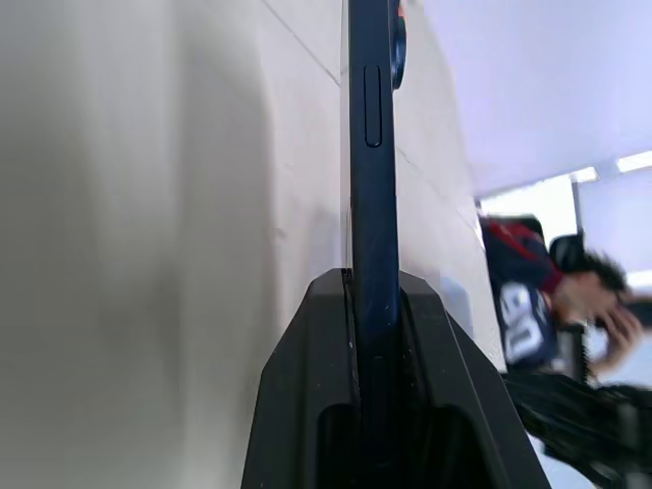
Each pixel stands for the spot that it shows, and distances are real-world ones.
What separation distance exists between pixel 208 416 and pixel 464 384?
0.10m

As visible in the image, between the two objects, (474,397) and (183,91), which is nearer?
(474,397)

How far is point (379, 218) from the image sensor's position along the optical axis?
77 millimetres

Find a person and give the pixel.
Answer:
(529, 305)

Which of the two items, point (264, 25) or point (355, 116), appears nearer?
point (355, 116)

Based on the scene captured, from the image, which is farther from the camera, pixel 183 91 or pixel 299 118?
pixel 299 118

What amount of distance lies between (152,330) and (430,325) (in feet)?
0.30

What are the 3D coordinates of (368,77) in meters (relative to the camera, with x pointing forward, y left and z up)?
(0.084, -0.009, 0.036)

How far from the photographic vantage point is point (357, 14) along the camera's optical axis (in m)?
0.09

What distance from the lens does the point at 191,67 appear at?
163 mm

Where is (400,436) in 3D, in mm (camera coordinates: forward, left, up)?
(69, -13, -33)

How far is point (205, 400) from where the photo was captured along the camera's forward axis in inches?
5.32

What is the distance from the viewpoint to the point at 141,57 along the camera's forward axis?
141mm

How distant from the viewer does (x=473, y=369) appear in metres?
0.07

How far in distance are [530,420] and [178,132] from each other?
0.655ft

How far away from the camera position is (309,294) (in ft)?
0.26

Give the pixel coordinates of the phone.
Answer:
[372,204]

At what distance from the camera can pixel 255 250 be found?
0.581 ft

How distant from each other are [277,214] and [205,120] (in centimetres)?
5.5
